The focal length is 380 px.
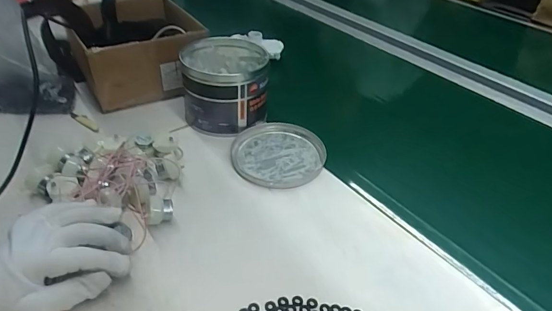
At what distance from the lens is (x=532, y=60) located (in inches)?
44.54

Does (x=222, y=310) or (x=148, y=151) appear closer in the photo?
(x=222, y=310)

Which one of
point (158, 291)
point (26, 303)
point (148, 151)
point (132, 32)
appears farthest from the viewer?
point (132, 32)

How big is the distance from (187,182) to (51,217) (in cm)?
16.0

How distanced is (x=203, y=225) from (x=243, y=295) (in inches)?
4.15

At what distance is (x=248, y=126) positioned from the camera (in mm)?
568

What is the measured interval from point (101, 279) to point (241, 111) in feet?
0.942

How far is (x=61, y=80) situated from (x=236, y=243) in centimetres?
39.3

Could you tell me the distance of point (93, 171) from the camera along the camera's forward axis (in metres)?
0.444

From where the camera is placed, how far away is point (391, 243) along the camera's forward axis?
43.4cm

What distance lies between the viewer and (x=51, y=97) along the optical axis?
1.865ft

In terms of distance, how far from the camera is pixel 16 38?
0.533 m

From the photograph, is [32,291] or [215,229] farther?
[215,229]

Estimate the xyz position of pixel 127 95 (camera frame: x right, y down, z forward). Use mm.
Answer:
(-225, -92, 584)

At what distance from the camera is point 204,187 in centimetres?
48.4

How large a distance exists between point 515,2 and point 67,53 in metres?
1.230

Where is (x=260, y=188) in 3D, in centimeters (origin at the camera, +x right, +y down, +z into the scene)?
(-1.9, 4.2, 48.6)

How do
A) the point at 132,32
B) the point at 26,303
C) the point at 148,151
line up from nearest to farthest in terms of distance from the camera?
1. the point at 26,303
2. the point at 148,151
3. the point at 132,32

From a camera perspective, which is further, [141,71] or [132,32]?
[132,32]

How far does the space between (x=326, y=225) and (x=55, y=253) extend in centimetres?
27.0

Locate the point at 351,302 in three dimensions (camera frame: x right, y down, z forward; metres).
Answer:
(0.073, 0.142, 0.370)

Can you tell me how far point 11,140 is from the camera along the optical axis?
23.12 inches

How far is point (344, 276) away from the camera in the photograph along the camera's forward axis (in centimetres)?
39.2
